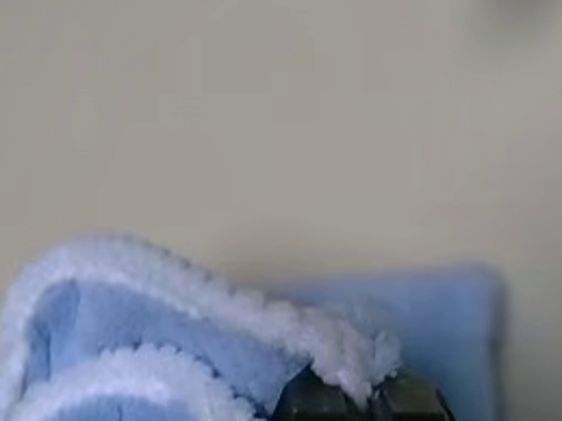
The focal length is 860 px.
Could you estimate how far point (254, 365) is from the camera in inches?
5.03

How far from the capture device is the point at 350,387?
11.1 cm

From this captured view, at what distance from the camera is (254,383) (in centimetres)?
12.8

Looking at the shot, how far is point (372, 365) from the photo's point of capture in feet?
0.38
